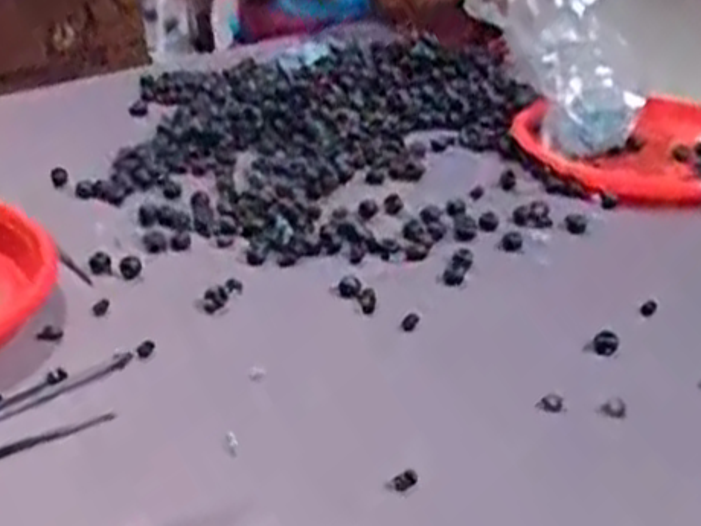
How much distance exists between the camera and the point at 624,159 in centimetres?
100.5

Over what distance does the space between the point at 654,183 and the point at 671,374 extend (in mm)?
313

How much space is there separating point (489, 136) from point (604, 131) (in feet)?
0.354

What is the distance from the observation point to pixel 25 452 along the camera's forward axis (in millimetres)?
587

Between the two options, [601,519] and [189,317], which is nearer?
[601,519]

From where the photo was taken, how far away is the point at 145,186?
945mm

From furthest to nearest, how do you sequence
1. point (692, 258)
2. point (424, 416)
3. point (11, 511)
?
point (692, 258), point (424, 416), point (11, 511)

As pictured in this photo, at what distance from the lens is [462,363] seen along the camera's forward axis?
684 millimetres

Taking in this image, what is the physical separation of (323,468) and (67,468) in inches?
5.44

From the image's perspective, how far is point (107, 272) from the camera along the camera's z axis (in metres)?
0.779

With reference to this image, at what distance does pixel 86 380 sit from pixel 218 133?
0.425m

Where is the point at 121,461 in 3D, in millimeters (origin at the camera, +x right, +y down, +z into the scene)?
(-124, 107, 582)

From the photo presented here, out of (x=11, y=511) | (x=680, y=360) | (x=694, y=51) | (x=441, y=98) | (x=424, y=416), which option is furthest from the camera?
(x=694, y=51)

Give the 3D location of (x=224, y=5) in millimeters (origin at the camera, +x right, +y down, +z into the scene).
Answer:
(-187, -383, 1620)

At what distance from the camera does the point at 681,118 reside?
107.1cm

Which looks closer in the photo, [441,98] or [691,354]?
[691,354]

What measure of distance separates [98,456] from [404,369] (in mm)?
193

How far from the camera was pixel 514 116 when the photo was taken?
41.79 inches

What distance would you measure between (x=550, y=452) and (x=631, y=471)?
0.174ft

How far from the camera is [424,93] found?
1.095m

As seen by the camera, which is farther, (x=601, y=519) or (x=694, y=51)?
(x=694, y=51)

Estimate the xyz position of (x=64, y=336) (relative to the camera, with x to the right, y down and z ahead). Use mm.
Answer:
(-184, 47, 693)

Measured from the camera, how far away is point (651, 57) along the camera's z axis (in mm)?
2299
